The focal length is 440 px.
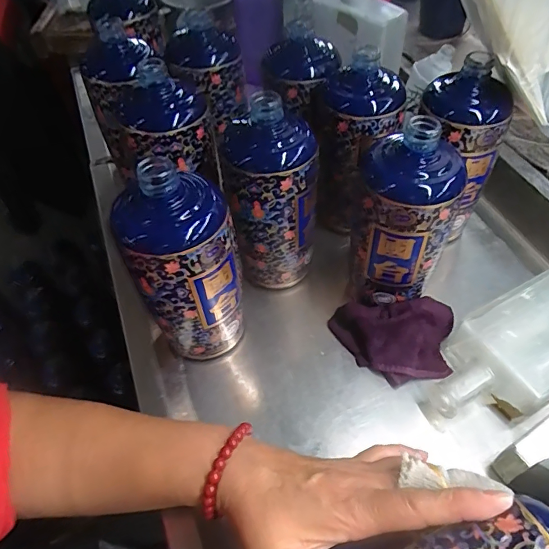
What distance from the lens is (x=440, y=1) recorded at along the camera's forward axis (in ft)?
2.352

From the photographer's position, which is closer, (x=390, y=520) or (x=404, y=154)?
(x=390, y=520)

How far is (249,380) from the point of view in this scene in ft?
1.331

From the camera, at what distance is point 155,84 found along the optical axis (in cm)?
38.8

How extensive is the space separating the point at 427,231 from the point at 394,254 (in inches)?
1.38

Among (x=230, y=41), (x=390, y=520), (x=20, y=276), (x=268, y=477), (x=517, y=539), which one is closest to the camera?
(x=517, y=539)

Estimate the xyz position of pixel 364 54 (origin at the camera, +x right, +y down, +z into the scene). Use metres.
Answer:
(0.081, -0.196, 0.393)

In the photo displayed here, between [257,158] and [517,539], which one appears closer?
[517,539]

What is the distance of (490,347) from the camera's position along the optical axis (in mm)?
358

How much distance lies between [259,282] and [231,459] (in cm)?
21.2

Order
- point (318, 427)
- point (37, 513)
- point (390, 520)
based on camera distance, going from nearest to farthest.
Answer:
point (390, 520) < point (37, 513) < point (318, 427)

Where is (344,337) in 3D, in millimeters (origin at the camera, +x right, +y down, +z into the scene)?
(67, 60, 412)

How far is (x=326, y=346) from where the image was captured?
41.8cm

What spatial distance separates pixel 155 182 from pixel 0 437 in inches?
7.81

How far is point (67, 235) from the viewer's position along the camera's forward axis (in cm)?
125.4

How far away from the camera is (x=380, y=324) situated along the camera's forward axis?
1.247 feet

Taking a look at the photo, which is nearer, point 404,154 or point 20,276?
point 404,154

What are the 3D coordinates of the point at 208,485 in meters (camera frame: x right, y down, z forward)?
(-0.039, 0.127, 0.263)

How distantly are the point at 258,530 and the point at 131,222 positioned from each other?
0.210 metres

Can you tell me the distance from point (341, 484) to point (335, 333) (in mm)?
185

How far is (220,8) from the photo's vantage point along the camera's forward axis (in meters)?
0.722

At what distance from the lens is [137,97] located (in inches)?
16.26

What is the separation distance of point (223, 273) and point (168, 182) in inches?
3.06
